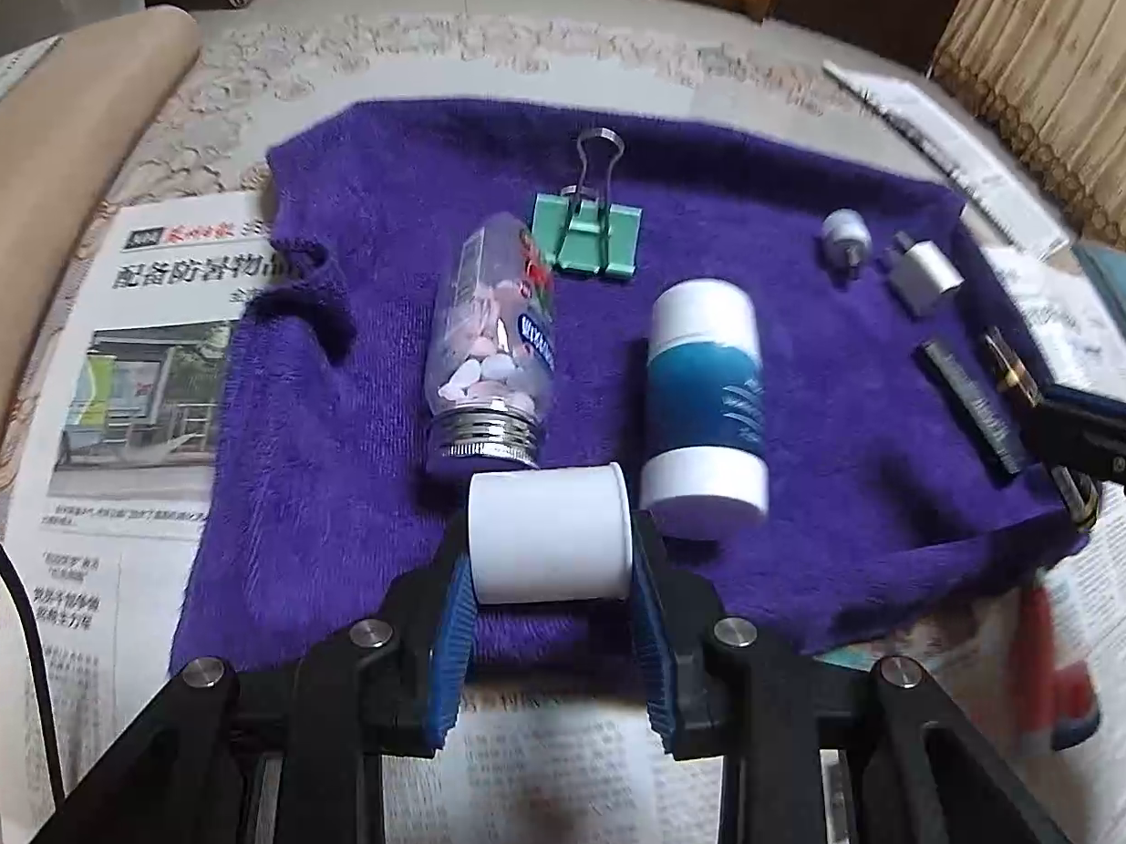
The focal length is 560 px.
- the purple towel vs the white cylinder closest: white cylinder
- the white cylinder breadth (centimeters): 3.1
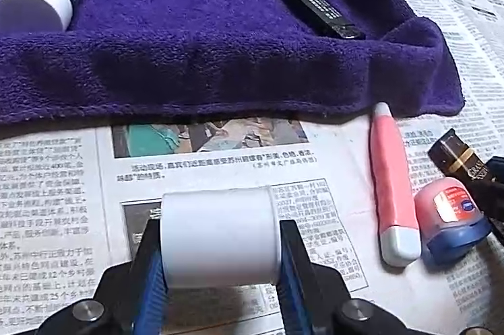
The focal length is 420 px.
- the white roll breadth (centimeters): 3.1
